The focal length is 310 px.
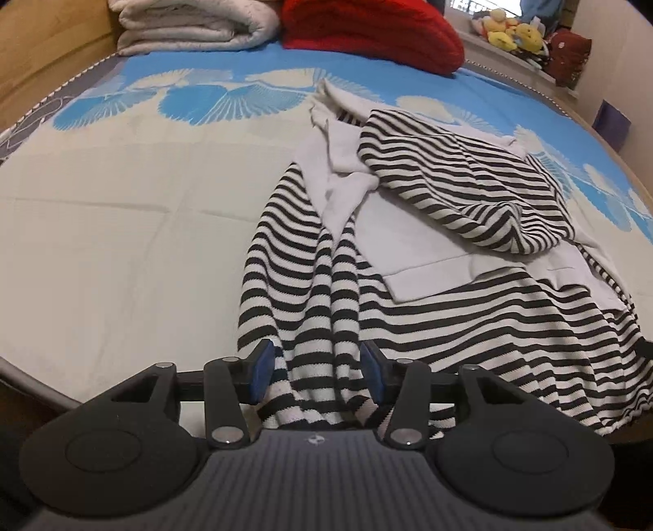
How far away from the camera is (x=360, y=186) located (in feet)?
1.027

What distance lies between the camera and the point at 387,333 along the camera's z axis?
0.221m

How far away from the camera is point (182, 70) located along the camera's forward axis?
1.818 ft

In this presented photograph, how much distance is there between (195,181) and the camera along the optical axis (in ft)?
1.009

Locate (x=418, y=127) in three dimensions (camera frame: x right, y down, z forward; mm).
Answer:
(132, -194, 357)

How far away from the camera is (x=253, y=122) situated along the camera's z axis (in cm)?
39.5

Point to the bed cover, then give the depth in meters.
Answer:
(123, 245), 0.247 meters

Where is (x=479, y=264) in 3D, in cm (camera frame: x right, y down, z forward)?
(15.7, -0.9, 26.9)

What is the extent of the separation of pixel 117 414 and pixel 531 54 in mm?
1944

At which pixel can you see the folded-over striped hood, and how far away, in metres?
(461, 184), 0.321 metres

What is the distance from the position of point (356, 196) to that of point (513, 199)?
0.203m

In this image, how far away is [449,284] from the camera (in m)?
0.258

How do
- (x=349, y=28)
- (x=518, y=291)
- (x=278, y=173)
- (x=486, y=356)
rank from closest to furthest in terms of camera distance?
(x=486, y=356), (x=518, y=291), (x=278, y=173), (x=349, y=28)

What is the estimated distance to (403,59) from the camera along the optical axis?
0.750m

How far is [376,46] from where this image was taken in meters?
0.719

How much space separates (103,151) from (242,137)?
21.6cm

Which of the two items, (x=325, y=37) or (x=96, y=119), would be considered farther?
(x=325, y=37)

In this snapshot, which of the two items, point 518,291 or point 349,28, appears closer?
point 518,291

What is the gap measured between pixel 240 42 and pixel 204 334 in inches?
33.19
